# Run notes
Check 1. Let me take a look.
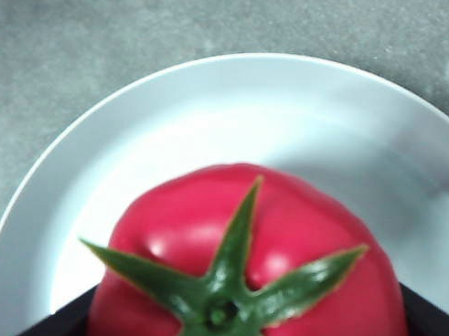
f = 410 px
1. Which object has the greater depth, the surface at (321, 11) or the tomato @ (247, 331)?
surface at (321, 11)
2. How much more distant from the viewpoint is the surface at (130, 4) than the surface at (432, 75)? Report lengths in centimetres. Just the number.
2.5
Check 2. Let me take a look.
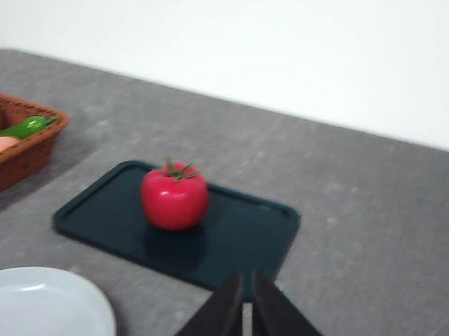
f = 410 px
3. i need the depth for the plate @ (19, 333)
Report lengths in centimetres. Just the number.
36.4
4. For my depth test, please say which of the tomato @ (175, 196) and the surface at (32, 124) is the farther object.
surface at (32, 124)
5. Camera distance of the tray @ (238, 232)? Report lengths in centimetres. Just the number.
49.1
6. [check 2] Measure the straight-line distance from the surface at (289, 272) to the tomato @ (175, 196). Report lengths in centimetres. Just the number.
15.1
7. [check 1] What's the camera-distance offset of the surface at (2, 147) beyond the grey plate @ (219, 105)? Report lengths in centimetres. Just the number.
2.4
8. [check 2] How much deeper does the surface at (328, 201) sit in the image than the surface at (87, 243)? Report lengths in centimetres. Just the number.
9.5
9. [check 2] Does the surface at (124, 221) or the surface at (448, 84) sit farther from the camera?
surface at (448, 84)
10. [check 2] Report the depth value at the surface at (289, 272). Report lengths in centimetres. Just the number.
44.5
